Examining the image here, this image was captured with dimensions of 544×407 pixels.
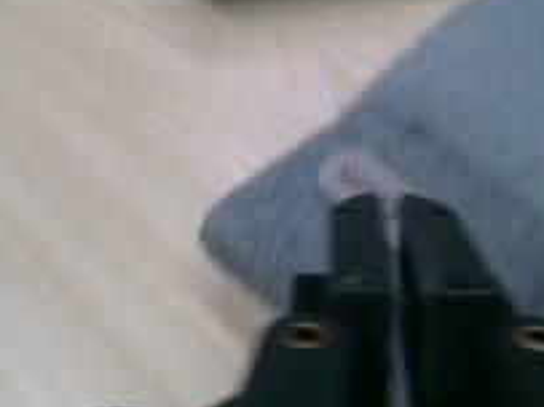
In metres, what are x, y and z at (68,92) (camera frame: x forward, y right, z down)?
(0.228, -0.076, -0.042)

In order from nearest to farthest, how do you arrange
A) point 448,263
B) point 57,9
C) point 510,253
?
point 448,263, point 510,253, point 57,9

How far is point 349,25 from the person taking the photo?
23.3cm

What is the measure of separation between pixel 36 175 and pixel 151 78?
0.181ft

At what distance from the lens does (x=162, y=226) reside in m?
0.19

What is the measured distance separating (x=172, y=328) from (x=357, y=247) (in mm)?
98

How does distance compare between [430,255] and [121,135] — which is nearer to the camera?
[430,255]

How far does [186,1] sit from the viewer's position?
25.1 cm

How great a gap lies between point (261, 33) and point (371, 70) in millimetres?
49

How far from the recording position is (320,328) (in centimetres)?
7.2

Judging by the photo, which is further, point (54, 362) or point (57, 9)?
point (57, 9)

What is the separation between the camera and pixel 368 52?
0.22m

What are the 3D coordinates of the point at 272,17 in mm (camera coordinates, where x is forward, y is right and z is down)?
(240, 0, -77)

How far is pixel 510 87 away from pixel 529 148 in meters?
0.02

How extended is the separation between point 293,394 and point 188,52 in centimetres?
19.3

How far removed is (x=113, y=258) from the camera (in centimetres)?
18.7

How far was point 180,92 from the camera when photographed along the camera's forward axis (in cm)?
22.2

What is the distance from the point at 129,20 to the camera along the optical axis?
24.8 centimetres

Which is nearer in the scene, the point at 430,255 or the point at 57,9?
the point at 430,255

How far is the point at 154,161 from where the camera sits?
20.6 centimetres

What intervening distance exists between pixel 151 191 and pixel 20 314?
54 millimetres

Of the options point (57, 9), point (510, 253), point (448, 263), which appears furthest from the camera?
point (57, 9)

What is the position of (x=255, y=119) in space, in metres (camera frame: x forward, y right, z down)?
(0.211, -0.005, -0.030)
